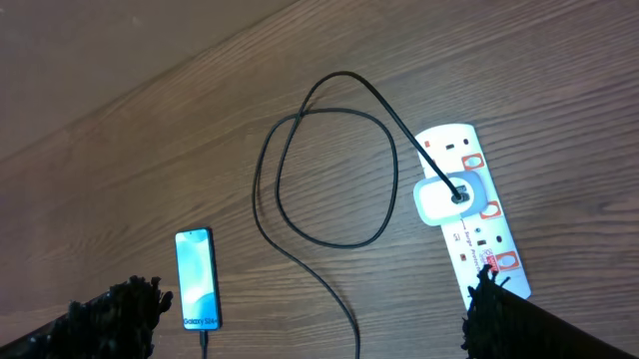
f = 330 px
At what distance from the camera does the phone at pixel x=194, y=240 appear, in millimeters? About 529 millimeters.
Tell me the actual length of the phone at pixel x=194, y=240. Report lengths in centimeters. I'd say 16 centimeters.
